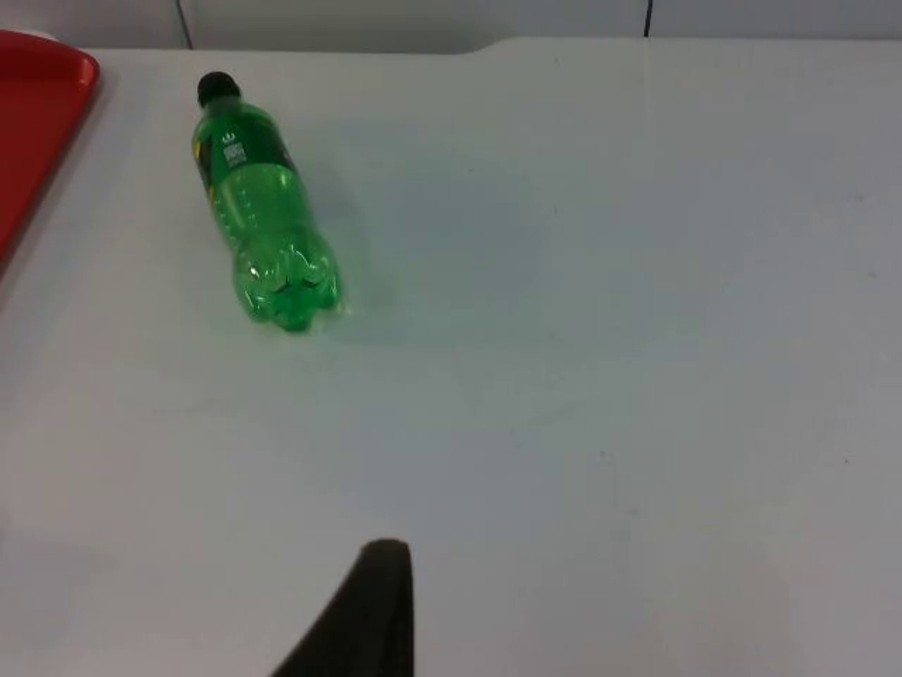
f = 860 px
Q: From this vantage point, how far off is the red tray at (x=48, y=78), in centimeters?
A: Looks like 70.5 cm.
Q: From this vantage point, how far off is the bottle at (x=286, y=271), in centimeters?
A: Looks like 50.0 cm.
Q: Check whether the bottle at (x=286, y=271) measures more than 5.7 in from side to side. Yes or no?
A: no
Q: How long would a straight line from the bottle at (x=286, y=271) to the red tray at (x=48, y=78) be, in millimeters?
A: They're about 357 mm apart.
